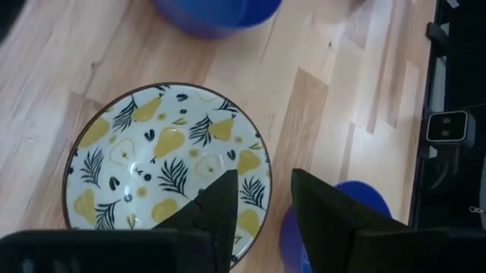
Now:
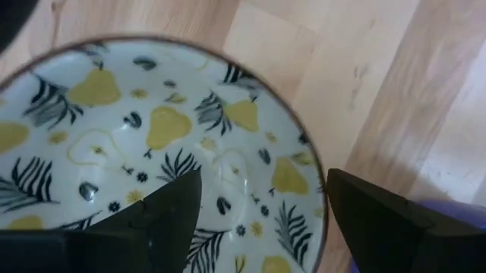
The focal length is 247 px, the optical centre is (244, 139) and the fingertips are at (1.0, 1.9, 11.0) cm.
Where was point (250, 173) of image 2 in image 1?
[221, 169]
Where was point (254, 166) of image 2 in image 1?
[224, 163]
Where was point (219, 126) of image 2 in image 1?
[203, 140]
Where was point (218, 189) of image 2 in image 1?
[198, 183]
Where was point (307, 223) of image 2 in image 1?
[261, 182]
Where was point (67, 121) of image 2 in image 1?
[121, 129]
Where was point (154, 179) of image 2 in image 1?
[156, 179]
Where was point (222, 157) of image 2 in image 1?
[202, 161]
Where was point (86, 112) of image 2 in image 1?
[131, 125]
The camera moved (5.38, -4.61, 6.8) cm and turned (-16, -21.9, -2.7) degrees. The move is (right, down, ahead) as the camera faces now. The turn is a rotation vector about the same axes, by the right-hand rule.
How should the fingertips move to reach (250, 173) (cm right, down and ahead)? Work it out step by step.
Match in image 1: (221, 169)
Lens distortion: small
Without the rotation = (221, 169) rotated by (16, 21.9, 2.7) degrees = (319, 100)
Disparity in y = 100 − 173 = -73 px
Pixels from centre = 100 − 139 = -39 px
Depth = (focal length × move down − pixels from centre × move ahead) / disparity = (247 × (-4.61) − (-39) × 6.8) / (-73) = (-1138.67 − (-265.2)) / (-73) = -873.47 / (-73) = 12.0 cm
Right of the camera = (x − centre x) × depth / focal length = (250 − 244) × 12.0 / 247 = 0.3 cm
Down from the camera = (y − centre y) × depth / focal length = (173 − 139) × 12.0 / 247 = 1.7 cm
Offset = (right, down, depth) − fingertips = (0.3, 1.7, 12.0) − (1.0, 1.9, 11.0) = (-0.7, -0.2, 1.0) cm
Would closing now pinch that exact spot? maybe
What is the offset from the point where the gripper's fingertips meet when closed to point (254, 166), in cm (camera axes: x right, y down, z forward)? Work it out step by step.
Match in image 1: (224, 163)
Lens distortion: small
Without the rotation = (224, 163) rotated by (16, 21.9, 2.7) degrees = (322, 93)
Disparity in y = 93 − 166 = -73 px
Pixels from centre = 93 − 139 = -46 px
Depth = (focal length × move down − pixels from centre × move ahead) / disparity = (247 × (-4.61) − (-46) × 6.8) / (-73) = (-1138.67 − (-312.8)) / (-73) = -825.87 / (-73) = 11.3 cm
Right of the camera = (x − centre x) × depth / focal length = (254 − 244) × 11.3 / 247 = 0.5 cm
Down from the camera = (y − centre y) × depth / focal length = (166 − 139) × 11.3 / 247 = 1.2 cm
Offset = (right, down, depth) − fingertips = (0.5, 1.2, 11.3) − (1.0, 1.9, 11.0) = (-0.5, -0.7, 0.3) cm
Would closing now pinch that exact spot? maybe
